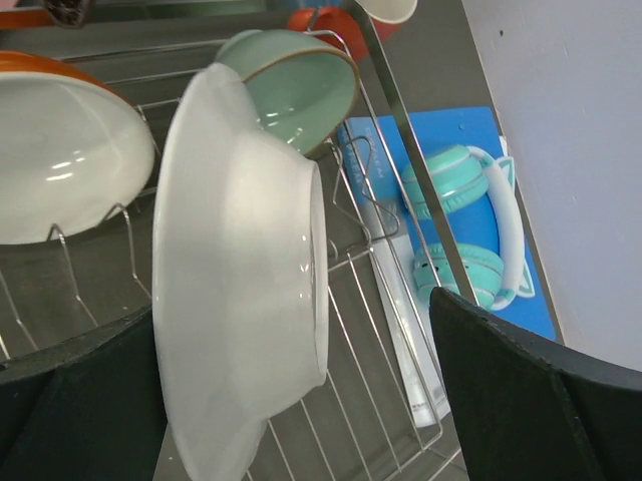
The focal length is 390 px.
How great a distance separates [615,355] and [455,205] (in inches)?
12.46

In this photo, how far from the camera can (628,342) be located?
0.461 metres

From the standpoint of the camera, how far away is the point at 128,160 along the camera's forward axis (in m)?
0.239

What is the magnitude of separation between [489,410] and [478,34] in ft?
1.832

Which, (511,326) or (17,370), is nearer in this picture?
(17,370)

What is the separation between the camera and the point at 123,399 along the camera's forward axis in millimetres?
96

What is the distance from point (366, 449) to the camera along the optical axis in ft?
1.191

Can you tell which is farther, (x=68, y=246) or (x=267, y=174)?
(x=68, y=246)

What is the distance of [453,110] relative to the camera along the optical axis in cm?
47.4

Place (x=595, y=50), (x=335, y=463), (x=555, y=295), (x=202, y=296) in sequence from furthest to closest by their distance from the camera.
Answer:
(x=555, y=295) → (x=595, y=50) → (x=335, y=463) → (x=202, y=296)

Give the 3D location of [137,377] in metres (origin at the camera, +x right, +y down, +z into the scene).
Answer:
(-0.048, 0.035, 0.103)

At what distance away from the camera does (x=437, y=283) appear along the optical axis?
1.135ft

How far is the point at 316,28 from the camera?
0.310 meters

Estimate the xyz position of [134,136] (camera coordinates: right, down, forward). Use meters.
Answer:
(-0.108, -0.062, 0.227)

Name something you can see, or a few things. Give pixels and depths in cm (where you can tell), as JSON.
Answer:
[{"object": "white dish", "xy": [242, 272], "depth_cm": 10.9}, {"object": "cream cup", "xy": [386, 9]}]

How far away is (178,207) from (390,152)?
342 mm

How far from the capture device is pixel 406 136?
30.0cm

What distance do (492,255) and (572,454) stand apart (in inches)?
12.29
